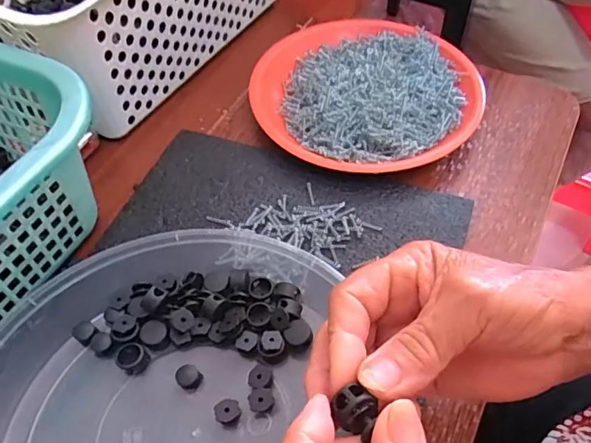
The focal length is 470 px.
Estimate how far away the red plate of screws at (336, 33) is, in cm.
40.2
